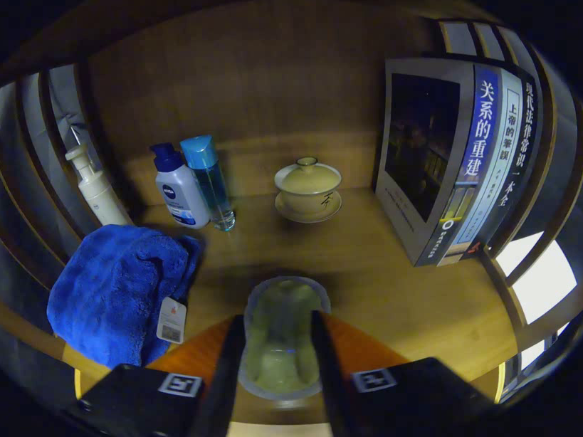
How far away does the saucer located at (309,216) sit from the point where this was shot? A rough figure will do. 31 cm
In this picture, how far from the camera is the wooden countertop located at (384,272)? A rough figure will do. 24 cm
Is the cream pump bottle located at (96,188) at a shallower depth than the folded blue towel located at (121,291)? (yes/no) no
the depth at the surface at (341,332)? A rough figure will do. 11 cm
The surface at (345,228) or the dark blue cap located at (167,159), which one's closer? the dark blue cap located at (167,159)
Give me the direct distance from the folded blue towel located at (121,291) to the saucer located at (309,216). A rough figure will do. 24 cm
